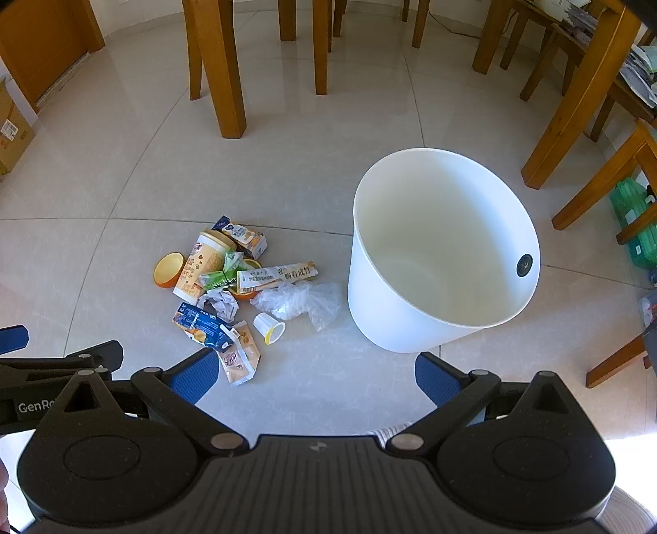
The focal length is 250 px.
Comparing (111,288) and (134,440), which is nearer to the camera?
(134,440)

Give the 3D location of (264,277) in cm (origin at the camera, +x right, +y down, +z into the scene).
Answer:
(-9.8, -0.1, 43.8)

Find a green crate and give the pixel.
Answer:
(642, 252)

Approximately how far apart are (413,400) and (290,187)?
0.485 m

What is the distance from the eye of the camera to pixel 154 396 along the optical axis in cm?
6.6

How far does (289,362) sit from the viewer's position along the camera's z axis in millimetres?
427

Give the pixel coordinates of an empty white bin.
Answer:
(442, 255)

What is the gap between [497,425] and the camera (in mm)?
52

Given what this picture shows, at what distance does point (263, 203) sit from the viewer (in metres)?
0.534

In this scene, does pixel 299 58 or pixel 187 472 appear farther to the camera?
pixel 299 58

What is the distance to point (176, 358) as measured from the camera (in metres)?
0.410

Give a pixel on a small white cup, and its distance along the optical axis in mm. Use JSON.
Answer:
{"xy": [269, 327], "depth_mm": 423}

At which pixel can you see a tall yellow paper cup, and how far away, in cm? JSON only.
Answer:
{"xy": [201, 263], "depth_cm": 42.4}

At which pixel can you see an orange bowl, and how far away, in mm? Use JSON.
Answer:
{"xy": [168, 269], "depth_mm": 451}

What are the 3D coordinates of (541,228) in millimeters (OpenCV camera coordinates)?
(639, -146, 581)

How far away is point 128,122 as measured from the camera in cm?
66.4

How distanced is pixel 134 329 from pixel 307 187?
46.9cm

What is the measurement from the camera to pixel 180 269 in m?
0.443

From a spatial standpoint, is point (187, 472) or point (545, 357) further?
point (545, 357)

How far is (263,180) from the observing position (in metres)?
0.557

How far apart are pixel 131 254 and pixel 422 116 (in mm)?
885

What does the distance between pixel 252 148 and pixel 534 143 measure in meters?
1.017

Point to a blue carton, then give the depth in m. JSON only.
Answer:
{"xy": [203, 325], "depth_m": 0.402}
